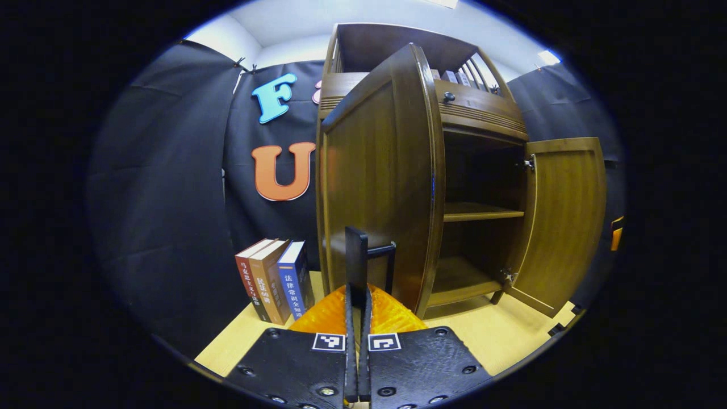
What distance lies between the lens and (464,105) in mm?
301

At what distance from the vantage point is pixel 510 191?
406 mm

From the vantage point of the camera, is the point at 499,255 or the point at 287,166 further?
the point at 287,166

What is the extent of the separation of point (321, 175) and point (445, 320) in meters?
0.57

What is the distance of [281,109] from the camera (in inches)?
27.44

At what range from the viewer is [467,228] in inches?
26.95

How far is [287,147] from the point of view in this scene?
738 mm

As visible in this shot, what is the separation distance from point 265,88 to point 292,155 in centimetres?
49.9

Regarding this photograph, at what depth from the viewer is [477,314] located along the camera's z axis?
38.8 centimetres

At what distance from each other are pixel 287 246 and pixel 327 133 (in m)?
0.36

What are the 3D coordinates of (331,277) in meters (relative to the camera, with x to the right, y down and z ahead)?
(-0.061, 0.170, 0.357)

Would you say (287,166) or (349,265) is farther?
(287,166)

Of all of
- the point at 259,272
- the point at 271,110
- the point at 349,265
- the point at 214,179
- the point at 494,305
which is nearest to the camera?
the point at 349,265

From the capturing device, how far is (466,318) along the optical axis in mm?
389

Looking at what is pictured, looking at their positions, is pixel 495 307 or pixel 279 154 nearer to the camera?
pixel 495 307

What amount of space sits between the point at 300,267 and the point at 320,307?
345 millimetres

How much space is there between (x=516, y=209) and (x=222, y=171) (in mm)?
1165

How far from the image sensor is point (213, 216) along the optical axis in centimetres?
59.9

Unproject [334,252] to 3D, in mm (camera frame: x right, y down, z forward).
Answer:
(-50, 98, 332)

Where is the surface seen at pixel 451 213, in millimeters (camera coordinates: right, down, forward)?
(207, 18, 376)

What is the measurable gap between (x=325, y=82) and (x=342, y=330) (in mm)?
443

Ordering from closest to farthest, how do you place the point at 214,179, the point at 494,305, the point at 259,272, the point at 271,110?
the point at 259,272
the point at 494,305
the point at 214,179
the point at 271,110

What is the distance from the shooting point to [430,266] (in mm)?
136
